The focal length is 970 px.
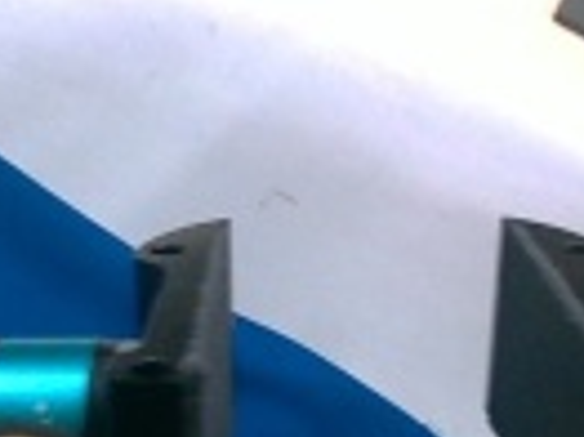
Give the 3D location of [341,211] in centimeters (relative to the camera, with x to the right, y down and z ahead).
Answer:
(1.0, -0.1, 21.0)

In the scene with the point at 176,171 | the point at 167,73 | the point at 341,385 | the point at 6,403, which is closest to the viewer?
the point at 6,403

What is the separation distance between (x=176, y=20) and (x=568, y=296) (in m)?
0.161

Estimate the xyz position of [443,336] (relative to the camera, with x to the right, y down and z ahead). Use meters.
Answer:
(0.030, 0.024, 0.194)

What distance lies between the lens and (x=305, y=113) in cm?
22.9

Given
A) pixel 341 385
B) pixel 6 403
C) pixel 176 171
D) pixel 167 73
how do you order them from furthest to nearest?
pixel 167 73, pixel 176 171, pixel 341 385, pixel 6 403

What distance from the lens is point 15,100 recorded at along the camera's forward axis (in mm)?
201

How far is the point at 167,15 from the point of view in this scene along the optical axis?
238mm

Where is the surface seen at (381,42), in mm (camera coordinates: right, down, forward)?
(23, -46, 261)

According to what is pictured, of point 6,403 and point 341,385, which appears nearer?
point 6,403

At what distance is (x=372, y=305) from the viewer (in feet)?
0.638

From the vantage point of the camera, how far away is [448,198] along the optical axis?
22.5cm

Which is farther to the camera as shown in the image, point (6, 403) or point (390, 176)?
point (390, 176)

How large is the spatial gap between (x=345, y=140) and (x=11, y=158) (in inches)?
3.03

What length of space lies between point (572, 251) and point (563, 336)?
1.7 centimetres

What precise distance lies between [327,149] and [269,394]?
76 mm

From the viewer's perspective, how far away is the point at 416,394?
0.181 metres

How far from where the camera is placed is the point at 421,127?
24.1 centimetres

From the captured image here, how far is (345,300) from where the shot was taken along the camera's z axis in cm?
19.3

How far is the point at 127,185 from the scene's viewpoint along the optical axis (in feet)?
0.641

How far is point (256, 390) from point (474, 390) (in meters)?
0.048
